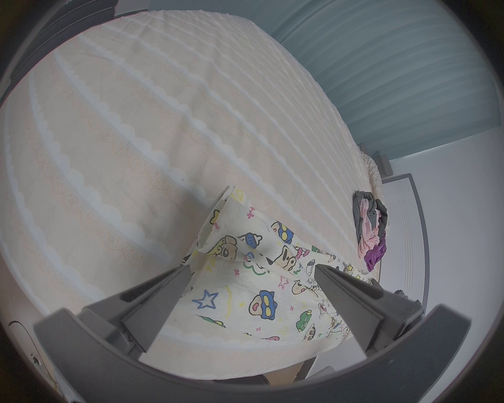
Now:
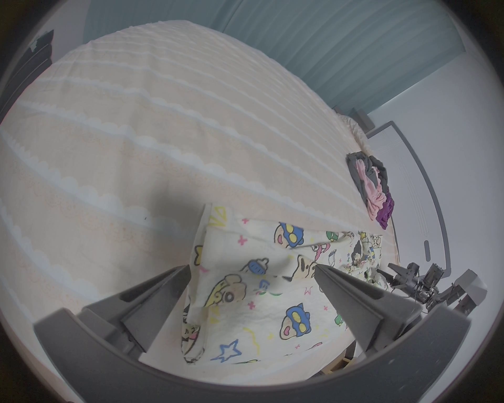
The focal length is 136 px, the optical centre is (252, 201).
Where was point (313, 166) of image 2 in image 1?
[320, 189]
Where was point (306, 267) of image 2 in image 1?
[287, 258]
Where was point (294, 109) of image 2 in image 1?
[321, 136]
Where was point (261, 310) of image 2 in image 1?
[242, 279]
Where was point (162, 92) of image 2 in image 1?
[219, 87]
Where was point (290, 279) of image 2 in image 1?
[271, 262]
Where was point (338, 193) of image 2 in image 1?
[334, 220]
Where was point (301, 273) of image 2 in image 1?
[281, 262]
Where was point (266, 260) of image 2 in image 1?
[260, 237]
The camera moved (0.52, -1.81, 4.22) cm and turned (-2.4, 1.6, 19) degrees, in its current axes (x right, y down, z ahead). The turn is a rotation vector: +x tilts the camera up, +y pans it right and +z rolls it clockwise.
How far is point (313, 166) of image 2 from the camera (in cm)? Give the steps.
Match in image 1: (320, 189)
Lens distortion: too large to triangulate
Estimated depth ≈ 29.4 cm
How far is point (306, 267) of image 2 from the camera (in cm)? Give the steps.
Match in image 1: (287, 258)
Lens distortion: too large to triangulate
Estimated depth ≈ 12.5 cm
